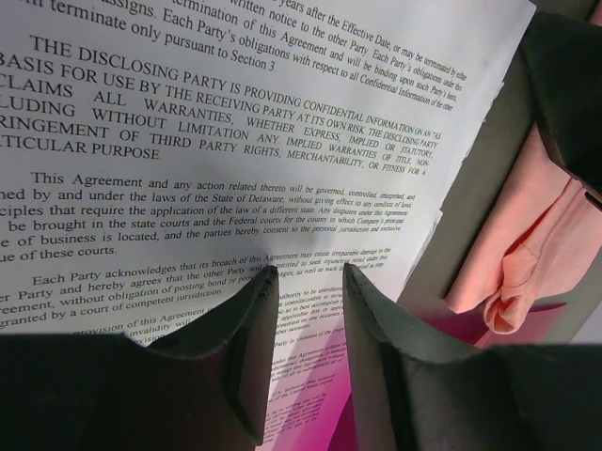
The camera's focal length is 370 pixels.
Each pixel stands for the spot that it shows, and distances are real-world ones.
Operator: The point at (x=390, y=100) from the point at (x=437, y=254), distance? Tell me briefly.
Robot: I get 4.5 inches.
Operator: Verify: the point at (x=390, y=100) has smaller depth from the camera than the point at (x=583, y=99). Answer yes or no.
Robot: yes
Operator: Checking: how far is the point at (x=47, y=184) from my camera right now? Tell me briefly.
Robot: It's 3.4 inches away.
Operator: Estimate the camera's range to the point at (x=216, y=246). Tell me briefly.
Robot: Close to 4.9 inches.
